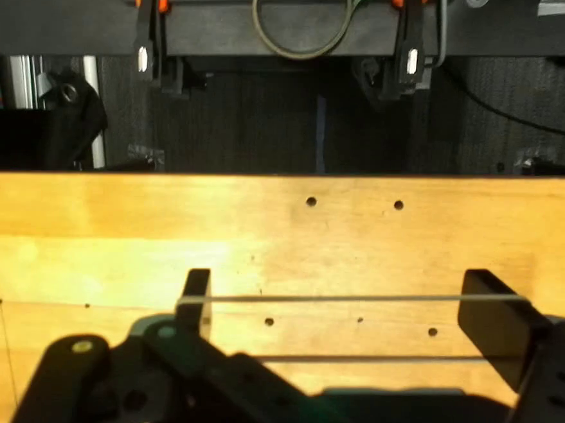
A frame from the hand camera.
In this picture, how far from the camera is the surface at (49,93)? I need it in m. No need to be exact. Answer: 1.18
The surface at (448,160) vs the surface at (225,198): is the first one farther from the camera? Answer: Yes
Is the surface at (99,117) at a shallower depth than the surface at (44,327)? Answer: No
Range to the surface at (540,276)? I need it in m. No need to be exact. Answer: 0.45
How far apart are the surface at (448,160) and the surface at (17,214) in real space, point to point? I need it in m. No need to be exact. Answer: 1.03
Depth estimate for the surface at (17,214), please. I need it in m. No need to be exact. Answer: 0.47
